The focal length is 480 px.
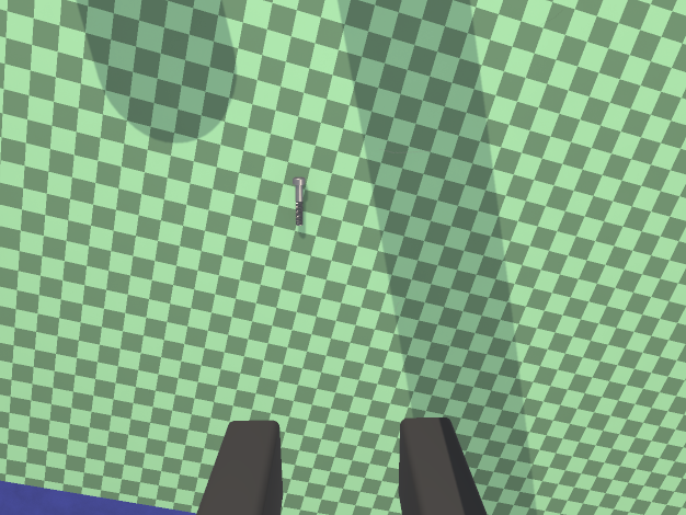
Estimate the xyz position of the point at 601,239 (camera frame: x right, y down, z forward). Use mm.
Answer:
(175, -12, 328)

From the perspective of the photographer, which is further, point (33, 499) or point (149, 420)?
point (33, 499)

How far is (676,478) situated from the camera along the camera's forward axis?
39.7cm

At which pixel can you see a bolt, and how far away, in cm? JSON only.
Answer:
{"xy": [299, 198], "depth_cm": 30.4}

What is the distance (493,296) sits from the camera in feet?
1.108

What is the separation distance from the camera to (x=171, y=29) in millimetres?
276

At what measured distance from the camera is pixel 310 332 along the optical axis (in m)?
0.341

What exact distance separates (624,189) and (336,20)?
21.2 cm

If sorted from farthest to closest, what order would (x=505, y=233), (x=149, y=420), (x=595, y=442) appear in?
1. (x=595, y=442)
2. (x=149, y=420)
3. (x=505, y=233)

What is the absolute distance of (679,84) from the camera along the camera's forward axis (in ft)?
0.976

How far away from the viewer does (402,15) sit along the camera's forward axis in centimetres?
27.9

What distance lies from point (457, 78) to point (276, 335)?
8.11 inches

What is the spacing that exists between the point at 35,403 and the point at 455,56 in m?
0.372

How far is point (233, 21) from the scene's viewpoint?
0.276m

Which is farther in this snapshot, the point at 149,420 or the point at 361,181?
the point at 149,420

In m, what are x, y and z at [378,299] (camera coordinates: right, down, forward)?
(0.025, 0.029, 0.335)

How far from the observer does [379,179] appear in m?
0.308

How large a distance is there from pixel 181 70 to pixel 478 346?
268 millimetres
